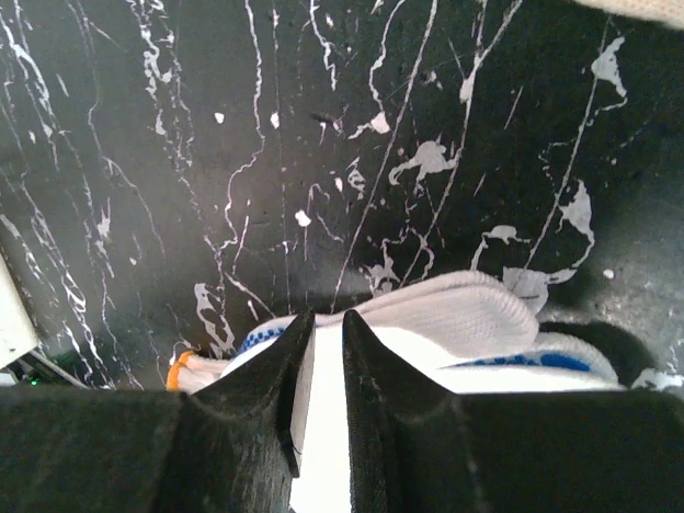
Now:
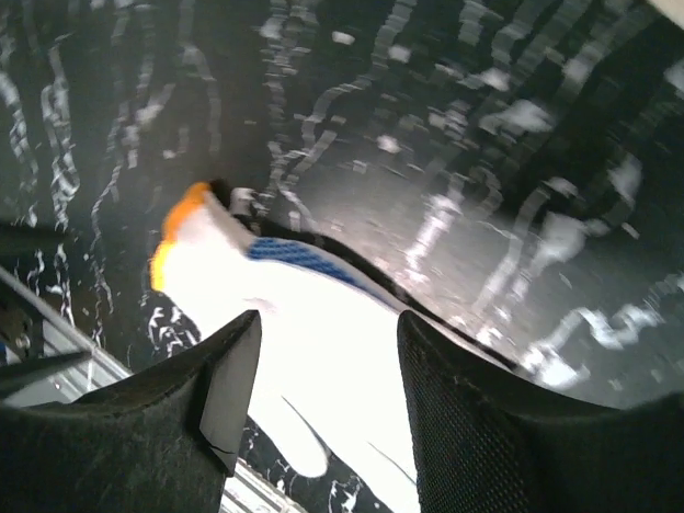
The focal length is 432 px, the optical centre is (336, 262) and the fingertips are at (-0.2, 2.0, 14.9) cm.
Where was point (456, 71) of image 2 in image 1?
[344, 127]
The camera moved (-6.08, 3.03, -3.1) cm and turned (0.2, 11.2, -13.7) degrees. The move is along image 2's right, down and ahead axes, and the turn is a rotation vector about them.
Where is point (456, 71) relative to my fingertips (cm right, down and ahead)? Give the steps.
In image 1: (344, 127)
Lens distortion: small
Without the rotation = (344, 127) rotated by (-0.2, -11.2, 13.7) degrees = (292, 123)
Disparity in x = 292 - 456 = -164 px
Pixels from centre = 292 - 336 = -44 px
Depth = (focal length * move right - pixels from centre * move ahead) / disparity = (432 * (-6.08) - (-44) * (-3.1)) / (-164) = (-2626.56 - 136.4) / (-164) = -2762.96 / (-164) = 16.8 cm
Right of the camera = (x - centre x) * depth / focal length = (456 - 336) * 16.8 / 432 = 4.7 cm
Down from the camera = (y - centre y) * depth / focal length = (71 - 262) * 16.8 / 432 = -7.4 cm
Offset = (right, down, depth) - fingertips = (4.7, -7.4, 16.8) - (-0.2, 2.0, 14.9) = (4.9, -9.4, 1.9) cm
Would the fingertips close on that exact spot? no
